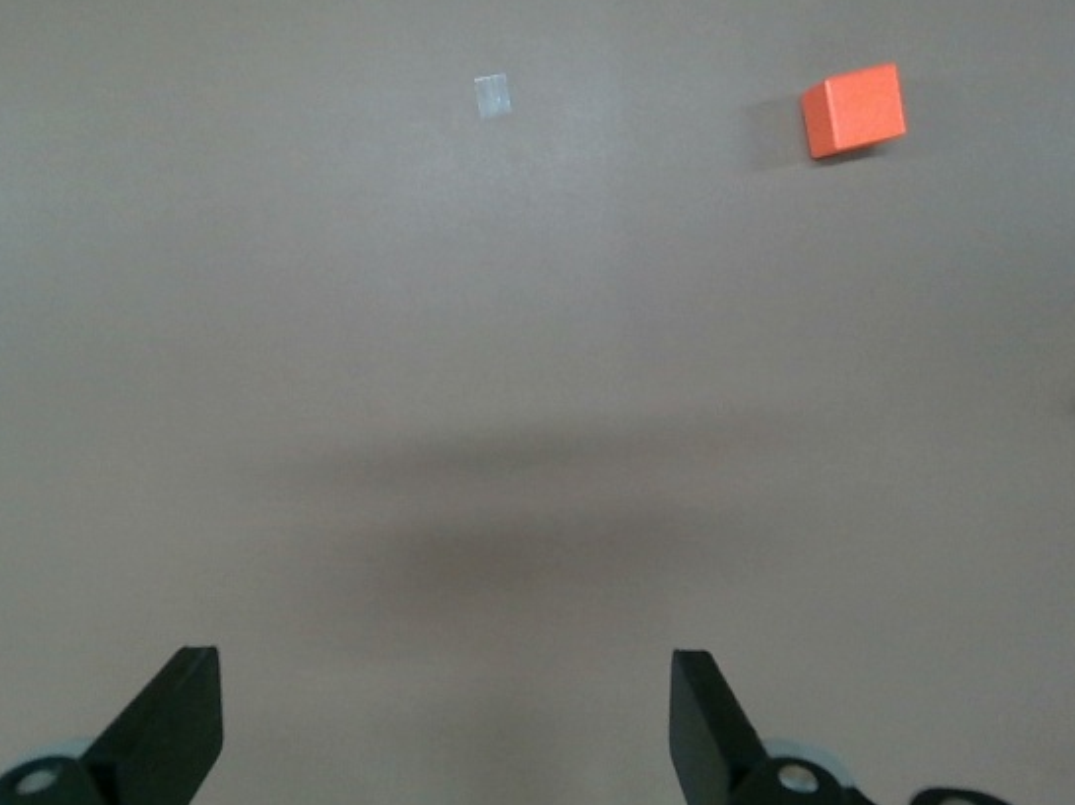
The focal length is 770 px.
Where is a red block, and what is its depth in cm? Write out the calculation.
Pixel: (851, 111)
Edges: (844, 74), (862, 146)
Size in the image = √((862 − 844)² + (146 − 74)²) = 74 px
True size ≈ 5.0 cm
Distance = focal length × true size ÷ size in the image = 770 × 5.0 ÷ 74 = 52.0 cm
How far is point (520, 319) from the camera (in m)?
0.597
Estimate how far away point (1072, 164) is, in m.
0.565
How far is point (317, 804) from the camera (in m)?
0.669
